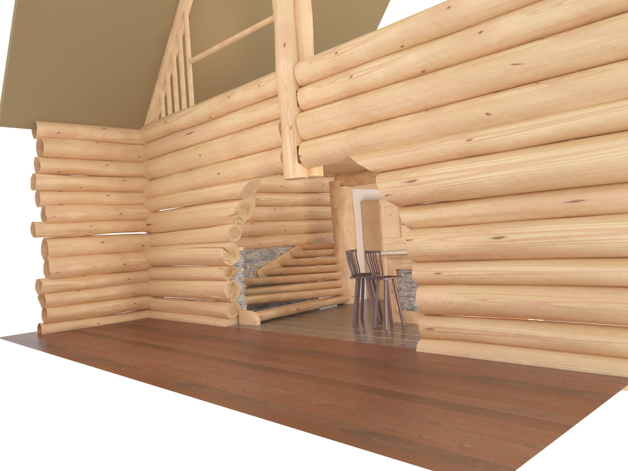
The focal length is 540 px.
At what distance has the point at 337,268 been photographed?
42.0 feet

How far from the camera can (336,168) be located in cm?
1168

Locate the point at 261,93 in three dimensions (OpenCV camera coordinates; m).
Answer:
(-0.92, -2.49, 9.54)

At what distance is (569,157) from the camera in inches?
226

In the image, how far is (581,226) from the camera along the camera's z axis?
5747 mm

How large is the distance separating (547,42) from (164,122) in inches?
328

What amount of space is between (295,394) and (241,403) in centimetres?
57

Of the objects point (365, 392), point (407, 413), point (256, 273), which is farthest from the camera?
point (256, 273)

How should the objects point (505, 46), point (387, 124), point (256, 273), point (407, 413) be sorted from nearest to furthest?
point (407, 413) → point (505, 46) → point (387, 124) → point (256, 273)

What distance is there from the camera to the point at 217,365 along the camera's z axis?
7.17 m

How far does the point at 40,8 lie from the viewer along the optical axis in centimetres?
996

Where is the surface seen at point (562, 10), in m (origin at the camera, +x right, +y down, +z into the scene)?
(2.67, -2.42, 5.85)

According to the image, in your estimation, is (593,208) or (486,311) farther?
(486,311)

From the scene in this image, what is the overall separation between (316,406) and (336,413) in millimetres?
284

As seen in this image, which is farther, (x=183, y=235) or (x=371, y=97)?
(x=183, y=235)

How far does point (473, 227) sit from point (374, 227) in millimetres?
6436

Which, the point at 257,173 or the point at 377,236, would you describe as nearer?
the point at 257,173

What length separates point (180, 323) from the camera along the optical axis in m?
11.3

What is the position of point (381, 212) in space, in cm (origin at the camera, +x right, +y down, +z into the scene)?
(162, -55, 1301)

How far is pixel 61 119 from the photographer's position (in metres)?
11.5

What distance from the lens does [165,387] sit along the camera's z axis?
20.5 ft

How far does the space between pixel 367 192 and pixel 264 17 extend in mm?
4847

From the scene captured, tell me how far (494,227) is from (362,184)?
6106 millimetres
